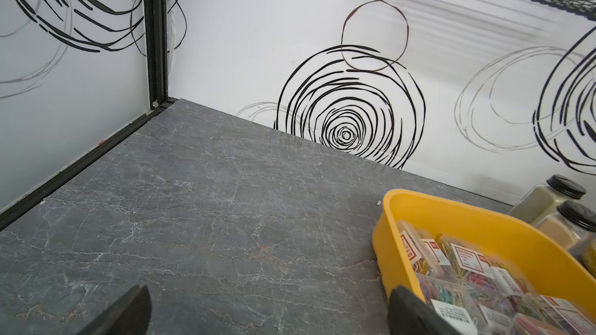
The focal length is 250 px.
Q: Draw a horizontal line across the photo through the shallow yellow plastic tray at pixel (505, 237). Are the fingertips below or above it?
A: below
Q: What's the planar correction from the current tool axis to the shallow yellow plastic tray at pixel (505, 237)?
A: right 33.5 cm, down 17.1 cm
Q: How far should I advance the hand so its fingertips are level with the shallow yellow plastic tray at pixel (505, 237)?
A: about 20.1 cm
